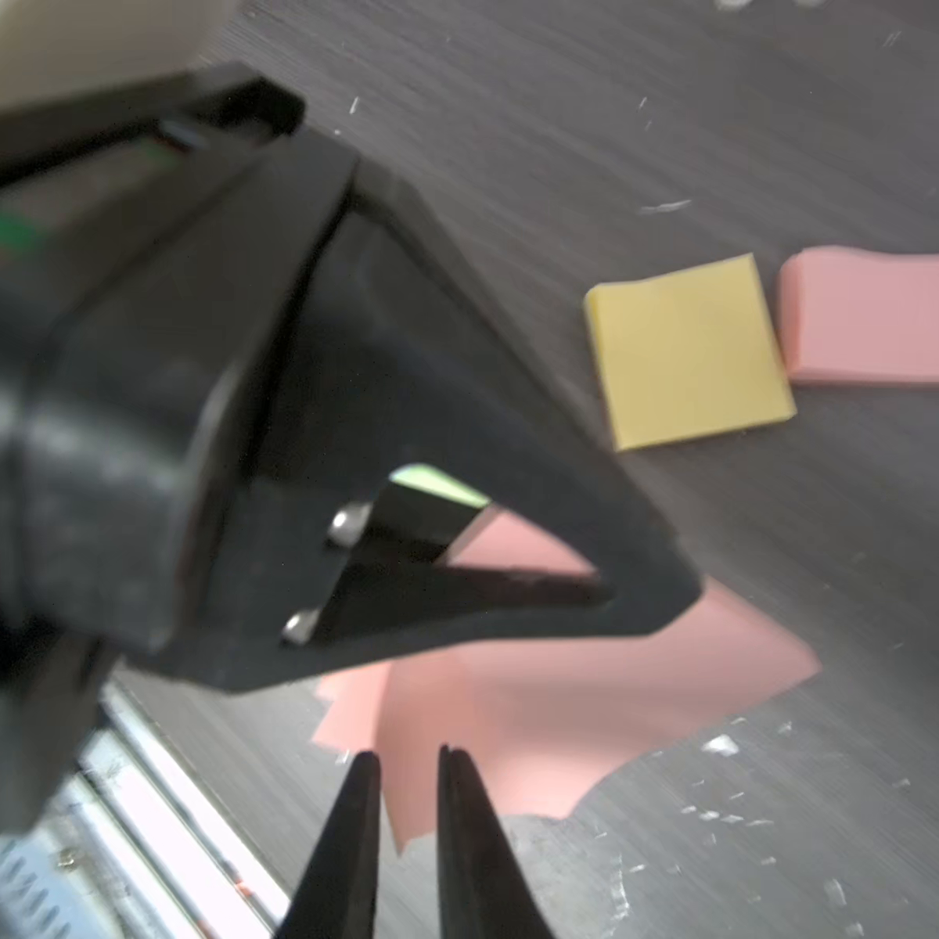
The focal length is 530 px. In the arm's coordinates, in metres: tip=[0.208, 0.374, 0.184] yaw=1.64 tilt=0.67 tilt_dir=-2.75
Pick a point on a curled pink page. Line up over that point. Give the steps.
Curled pink page: at (554, 709)
Going straight down, the gripper lands at: (505, 649)
Gap right in the picture ≈ 0.023 m
Gap up in the picture ≈ 0.006 m, ignoring height (the point only appears below the landing spot because of the viewpoint)
Picture right, in the arm's axes = (cos(yaw), sin(yaw)) = (cos(1.64), sin(1.64)) = (-0.069, 0.998)
Picture up, in the arm's axes = (-sin(yaw), cos(yaw)) = (-0.998, -0.069)
Move = gap right × picture right + gap up × picture up = 0.023 × (-0.069, 0.998) + 0.006 × (-0.998, -0.069) = (-0.008, 0.023) m
Goal = tip + move = (0.208, 0.374) + (-0.008, 0.023) = (0.200, 0.397) m
Length of the move = √((-0.008)² + 0.023²) = 0.024 m
Lined up before the move (within 0.02 m)? 0.024 ≥ 0.02, so no
